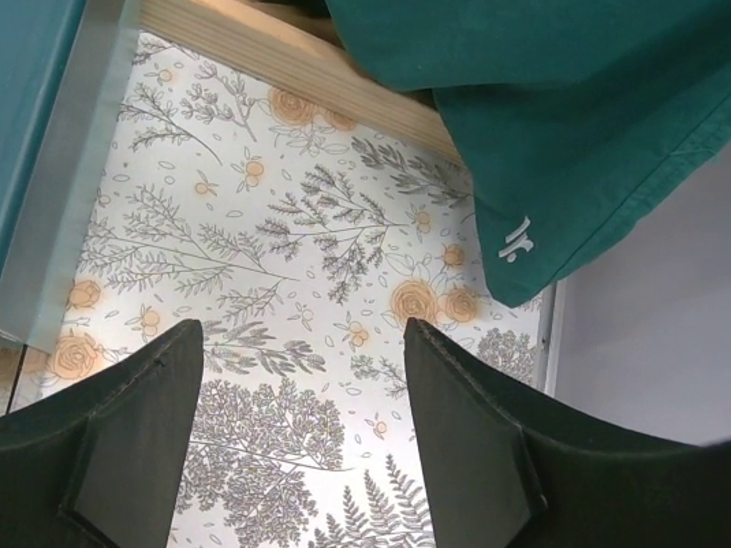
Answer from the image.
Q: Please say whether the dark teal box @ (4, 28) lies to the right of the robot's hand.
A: No.
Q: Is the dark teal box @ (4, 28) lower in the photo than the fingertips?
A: No.
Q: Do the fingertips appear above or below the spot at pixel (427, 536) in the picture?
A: Above.
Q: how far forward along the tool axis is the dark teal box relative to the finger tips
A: Around 11.6cm.
